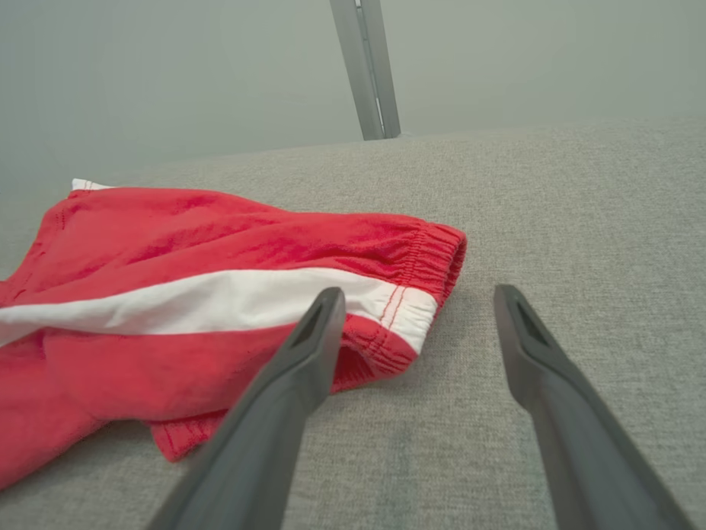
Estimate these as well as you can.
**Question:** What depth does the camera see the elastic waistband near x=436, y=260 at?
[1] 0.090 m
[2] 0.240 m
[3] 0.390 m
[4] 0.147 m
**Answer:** 4

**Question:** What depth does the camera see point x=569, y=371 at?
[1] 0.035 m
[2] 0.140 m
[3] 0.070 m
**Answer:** 3

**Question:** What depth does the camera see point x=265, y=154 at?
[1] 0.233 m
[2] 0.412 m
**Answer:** 2

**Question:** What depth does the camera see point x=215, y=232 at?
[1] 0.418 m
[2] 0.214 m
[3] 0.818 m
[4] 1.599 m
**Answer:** 2

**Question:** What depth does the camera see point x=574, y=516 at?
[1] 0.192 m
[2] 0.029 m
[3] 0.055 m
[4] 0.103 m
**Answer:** 3

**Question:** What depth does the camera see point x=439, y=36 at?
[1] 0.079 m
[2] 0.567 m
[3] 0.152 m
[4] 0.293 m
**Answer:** 2

